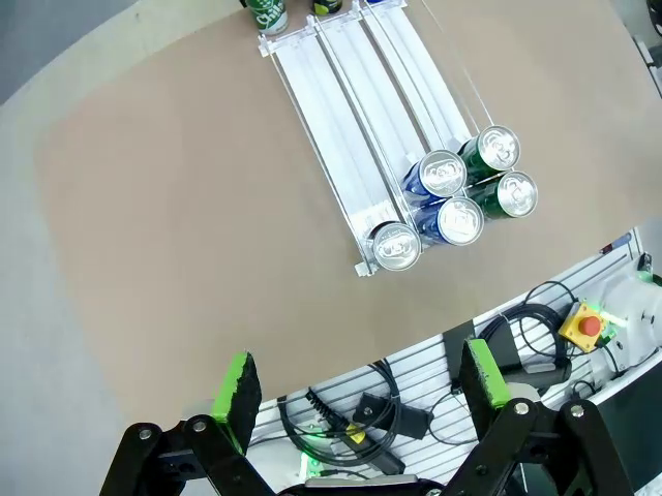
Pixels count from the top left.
distance from camera to pixel (546, 284), in metres? No need to be exact. Format: JSON
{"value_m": 0.66}
Compare the depth of pixel (283, 424) and pixel (183, 172); which is closer to the camera? Format: JSON
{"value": "pixel (183, 172)"}
For this image, determine the depth of pixel (529, 52). Report lengths in metres. No need to be exact. Format: JSON
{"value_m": 0.50}
From pixel (304, 138), how far is pixel (529, 52), in metres? No need to be exact. Format: JSON
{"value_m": 0.41}
Tell me how far it is between pixel (283, 424) and pixel (183, 172). Report lengths in metres. No need to be exact. Format: JSON
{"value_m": 0.49}
Given 0.2 m, is pixel (522, 36) nearer the camera than that? Format: JSON
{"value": false}
Need depth of pixel (304, 138) from the camera. Report lengths in metres. No need to be exact. Format: JSON
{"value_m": 0.52}
